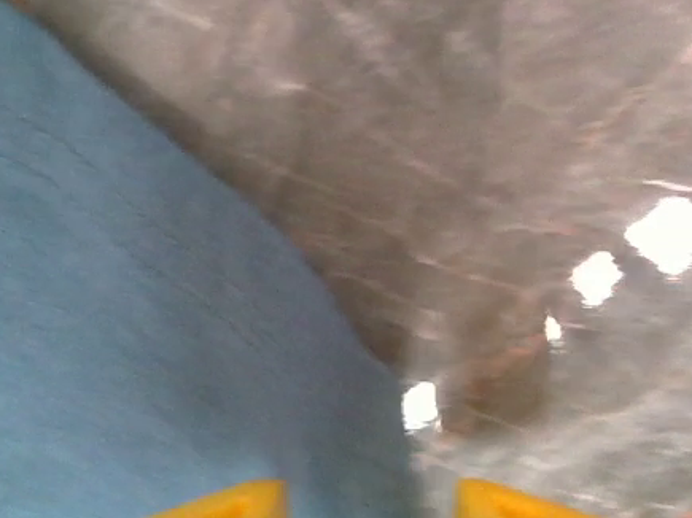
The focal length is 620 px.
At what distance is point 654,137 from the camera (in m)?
0.086

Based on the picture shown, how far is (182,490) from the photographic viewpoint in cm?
11.1

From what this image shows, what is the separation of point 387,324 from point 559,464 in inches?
1.55

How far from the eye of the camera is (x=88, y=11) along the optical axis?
86 mm

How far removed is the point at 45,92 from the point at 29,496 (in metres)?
0.073

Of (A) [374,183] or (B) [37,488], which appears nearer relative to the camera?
(A) [374,183]

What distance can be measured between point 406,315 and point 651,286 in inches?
1.48

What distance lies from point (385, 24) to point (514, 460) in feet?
0.239

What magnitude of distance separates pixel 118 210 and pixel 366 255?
0.124 ft

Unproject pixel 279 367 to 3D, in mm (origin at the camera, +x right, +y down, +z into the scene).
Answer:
(-11, 18, 100)

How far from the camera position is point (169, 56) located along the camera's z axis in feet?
0.285

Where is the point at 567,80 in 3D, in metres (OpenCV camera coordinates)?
(0.030, -0.024, 0.084)

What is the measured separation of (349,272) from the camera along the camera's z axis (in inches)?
3.75

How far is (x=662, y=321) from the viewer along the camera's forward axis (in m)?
0.094

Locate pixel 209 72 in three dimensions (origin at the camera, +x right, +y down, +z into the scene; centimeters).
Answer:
(-1.9, -2.6, 8.7)

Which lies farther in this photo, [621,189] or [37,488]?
[37,488]

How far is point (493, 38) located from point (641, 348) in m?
0.053

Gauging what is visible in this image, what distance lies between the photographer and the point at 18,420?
0.108 metres

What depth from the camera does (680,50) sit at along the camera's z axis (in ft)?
0.268

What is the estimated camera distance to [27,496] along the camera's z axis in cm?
11.4
